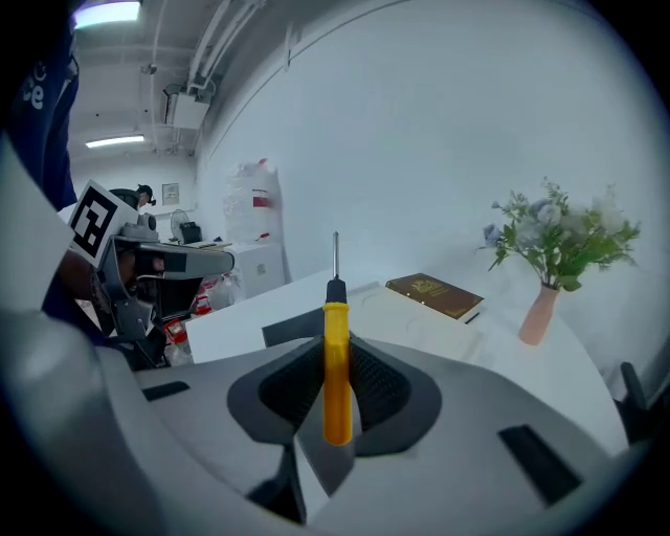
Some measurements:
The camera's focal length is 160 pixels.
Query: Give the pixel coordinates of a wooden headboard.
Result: No wooden headboard in this image
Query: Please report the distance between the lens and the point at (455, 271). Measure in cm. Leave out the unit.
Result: 43.5
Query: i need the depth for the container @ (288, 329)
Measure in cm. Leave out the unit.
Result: 25.9
